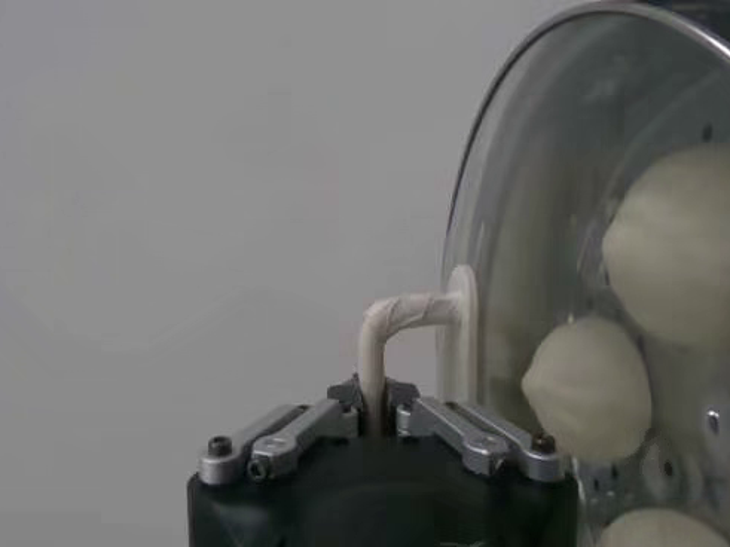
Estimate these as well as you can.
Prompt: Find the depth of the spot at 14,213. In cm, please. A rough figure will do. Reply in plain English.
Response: I'd estimate 46 centimetres.

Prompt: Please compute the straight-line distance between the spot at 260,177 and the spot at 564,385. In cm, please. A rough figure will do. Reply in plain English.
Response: My estimate is 35 centimetres.

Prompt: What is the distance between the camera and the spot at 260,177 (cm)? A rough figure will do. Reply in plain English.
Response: 49 centimetres.

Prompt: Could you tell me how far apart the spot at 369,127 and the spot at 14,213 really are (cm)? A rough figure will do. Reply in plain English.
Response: Somewhere around 36 centimetres.

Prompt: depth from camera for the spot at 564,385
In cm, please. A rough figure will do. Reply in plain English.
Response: It's roughly 25 centimetres from the lens.

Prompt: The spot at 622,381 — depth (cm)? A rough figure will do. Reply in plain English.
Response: Close to 24 centimetres.

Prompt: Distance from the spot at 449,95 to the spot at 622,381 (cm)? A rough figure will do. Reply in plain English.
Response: ~36 centimetres

